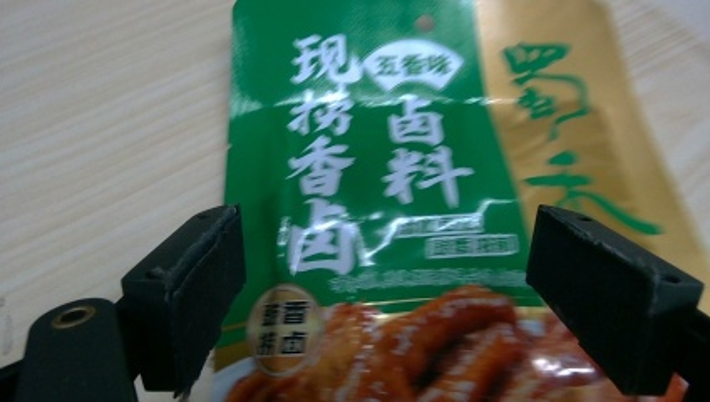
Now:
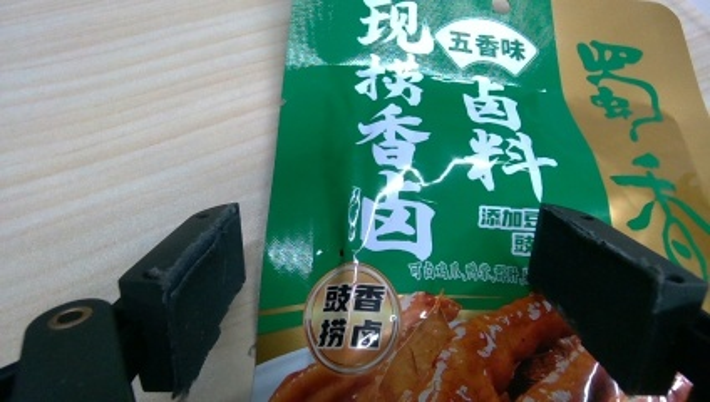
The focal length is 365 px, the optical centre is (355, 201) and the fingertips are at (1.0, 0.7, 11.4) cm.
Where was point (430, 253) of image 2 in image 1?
[351, 267]
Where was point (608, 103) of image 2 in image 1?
[533, 103]
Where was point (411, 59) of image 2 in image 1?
[341, 89]
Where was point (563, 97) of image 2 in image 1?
[485, 105]
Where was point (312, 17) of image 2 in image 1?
[249, 65]
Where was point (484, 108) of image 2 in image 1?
[408, 126]
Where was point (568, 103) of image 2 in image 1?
[489, 109]
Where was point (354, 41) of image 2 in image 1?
[287, 81]
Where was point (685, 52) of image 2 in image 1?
[613, 40]
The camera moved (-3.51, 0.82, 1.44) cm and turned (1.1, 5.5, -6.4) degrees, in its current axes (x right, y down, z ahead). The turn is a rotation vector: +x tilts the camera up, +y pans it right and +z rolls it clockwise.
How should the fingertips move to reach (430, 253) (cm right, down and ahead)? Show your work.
Match in image 1: (351, 267)
Lens distortion: small
With the camera's turn undone = (351, 267) rotated by (-1.1, -5.5, 6.4) degrees = (308, 272)
Shift in x = 308 - 430 = -122 px
Pixels from centre = 308 - 355 = -47 px
Depth = (focal length * move right - pixels from centre * move ahead) / shift = (365 * (-3.51) - (-47) * 1.44) / (-122) = (-1281.15 - (-67.68)) / (-122) = -1213.47 / (-122) = 9.9 cm
Right of the camera = (x - centre x) * depth / focal length = (430 - 355) * 9.9 / 365 = 2.0 cm
Down from the camera = (y - centre y) * depth / focal length = (253 - 201) * 9.9 / 365 = 1.4 cm
Offset = (right, down, depth) - fingertips = (2.0, 1.4, 9.9) - (1.0, 0.7, 11.4) = (1.0, 0.7, -1.5) cm
Between the fingers? yes
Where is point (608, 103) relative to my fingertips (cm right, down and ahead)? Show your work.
Match in image 1: (533, 103)
Lens distortion: small
With the camera's turn undone = (533, 103) rotated by (-1.1, -5.5, 6.4) degrees = (500, 132)
Shift in x = 500 - 608 = -108 px
Pixels from centre = 500 - 355 = 145 px
Depth = (focal length * move right - pixels from centre * move ahead) / shift = (365 * (-3.51) - 145 * 1.44) / (-108) = (-1281.15 - 208.8) / (-108) = -1489.95 / (-108) = 13.8 cm
Right of the camera ≈ 9.7 cm
Down from the camera ≈ -3.8 cm
Offset = (right, down, depth) - fingertips = (9.7, -3.8, 13.8) - (1.0, 0.7, 11.4) = (8.7, -4.5, 2.4) cm
Between the fingers? no
